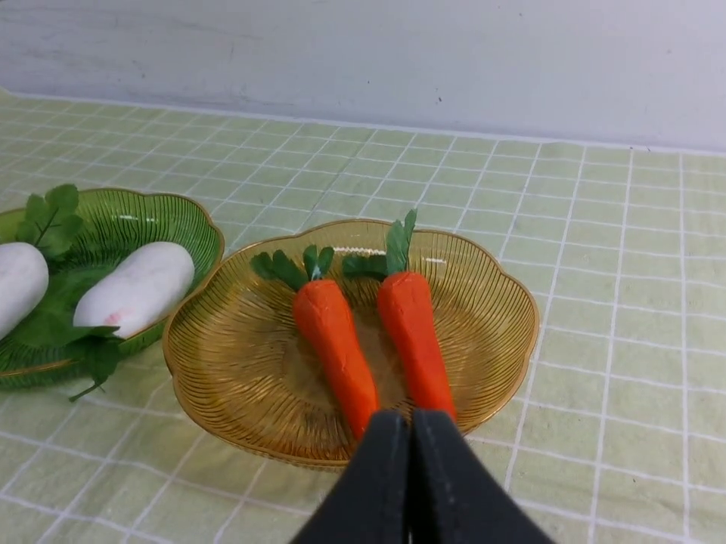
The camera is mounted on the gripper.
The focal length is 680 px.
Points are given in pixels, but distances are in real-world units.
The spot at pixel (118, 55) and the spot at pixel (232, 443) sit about 70.2 centimeters from each other.
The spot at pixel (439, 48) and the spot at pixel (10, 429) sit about 56.0 centimeters from each other.
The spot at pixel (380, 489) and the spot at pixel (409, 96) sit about 75.9 centimeters from each other.
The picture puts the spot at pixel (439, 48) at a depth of 76.1 centimeters.
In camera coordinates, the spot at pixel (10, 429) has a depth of 46.1 centimeters.
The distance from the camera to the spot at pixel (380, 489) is 8.8 centimeters.
